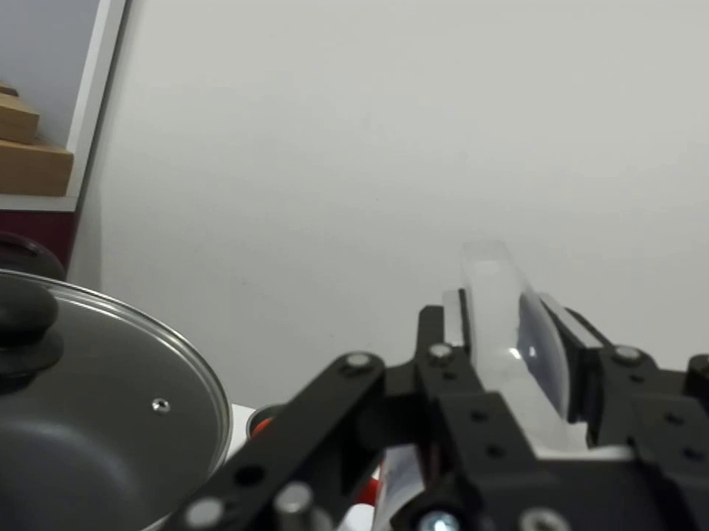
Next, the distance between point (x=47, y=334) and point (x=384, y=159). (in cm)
61.1 cm.
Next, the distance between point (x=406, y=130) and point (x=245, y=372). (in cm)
49.5 cm.
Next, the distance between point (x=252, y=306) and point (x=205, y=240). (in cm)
16.0 cm.
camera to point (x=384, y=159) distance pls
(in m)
0.822 m.
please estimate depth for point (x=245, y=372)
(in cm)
95.7 cm.
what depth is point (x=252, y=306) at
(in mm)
950 mm.
